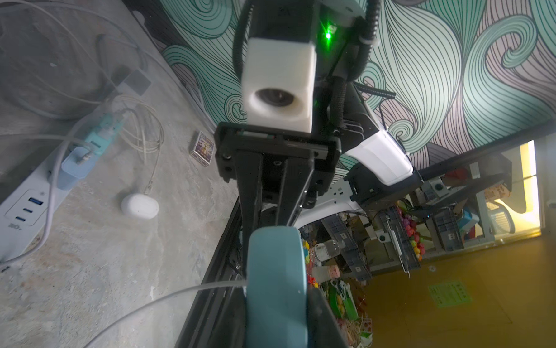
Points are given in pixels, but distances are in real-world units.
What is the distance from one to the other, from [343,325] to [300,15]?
2.623m

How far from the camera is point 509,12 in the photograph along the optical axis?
1.819 feet

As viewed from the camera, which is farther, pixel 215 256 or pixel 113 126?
pixel 215 256

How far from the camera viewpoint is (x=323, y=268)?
938 mm

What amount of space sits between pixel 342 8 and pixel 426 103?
64.9cm

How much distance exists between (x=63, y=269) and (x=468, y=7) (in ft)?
3.217

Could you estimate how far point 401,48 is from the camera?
61.1cm

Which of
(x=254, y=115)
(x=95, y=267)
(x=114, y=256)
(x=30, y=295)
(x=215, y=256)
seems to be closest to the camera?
(x=254, y=115)

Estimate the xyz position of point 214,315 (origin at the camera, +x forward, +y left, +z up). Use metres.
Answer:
(0.435, 0.135, -0.279)

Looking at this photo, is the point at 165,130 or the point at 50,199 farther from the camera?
the point at 165,130

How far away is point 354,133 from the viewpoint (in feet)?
0.753

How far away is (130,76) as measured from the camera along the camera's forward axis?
0.455 meters

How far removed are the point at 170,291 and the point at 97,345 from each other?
0.119 m

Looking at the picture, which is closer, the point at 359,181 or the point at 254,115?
the point at 254,115

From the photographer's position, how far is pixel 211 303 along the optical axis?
1.447ft

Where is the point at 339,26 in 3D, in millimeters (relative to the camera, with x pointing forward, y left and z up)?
(172, -49, 111)

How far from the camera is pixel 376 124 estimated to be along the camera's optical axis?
0.813 ft

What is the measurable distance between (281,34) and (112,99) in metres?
0.439

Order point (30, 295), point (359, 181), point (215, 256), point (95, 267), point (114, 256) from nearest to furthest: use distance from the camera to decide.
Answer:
1. point (30, 295)
2. point (95, 267)
3. point (114, 256)
4. point (359, 181)
5. point (215, 256)

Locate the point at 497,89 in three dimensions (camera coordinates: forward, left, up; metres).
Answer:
(0.634, -0.645, 0.232)

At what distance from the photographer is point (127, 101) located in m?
0.422

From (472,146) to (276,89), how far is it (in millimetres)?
896

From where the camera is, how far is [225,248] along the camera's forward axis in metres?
0.533
